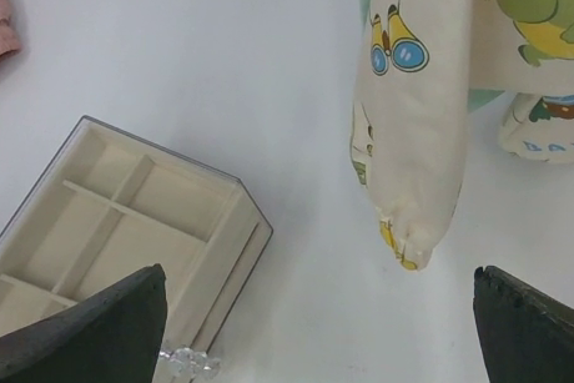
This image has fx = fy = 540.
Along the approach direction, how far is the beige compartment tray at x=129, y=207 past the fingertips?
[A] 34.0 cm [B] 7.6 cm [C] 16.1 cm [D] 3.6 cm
[C]
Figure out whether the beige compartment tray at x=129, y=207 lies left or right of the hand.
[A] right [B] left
[B]
